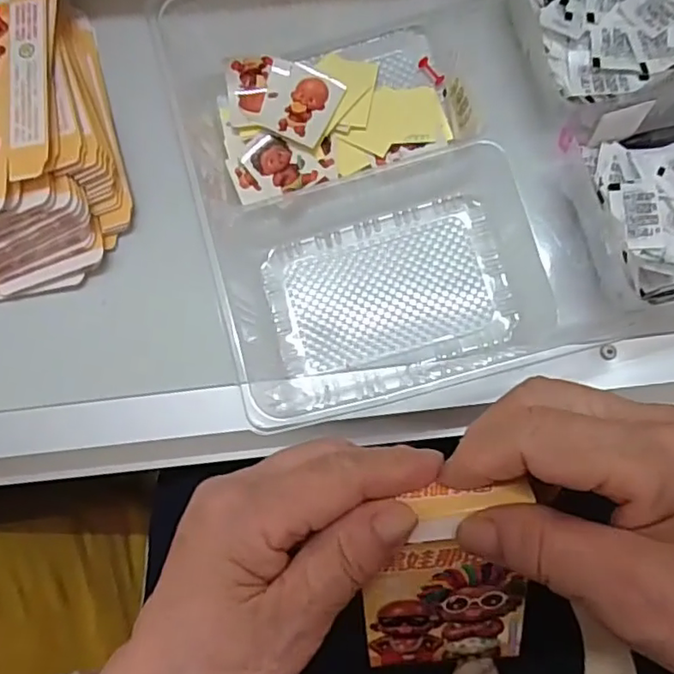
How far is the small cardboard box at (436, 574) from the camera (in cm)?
23.2
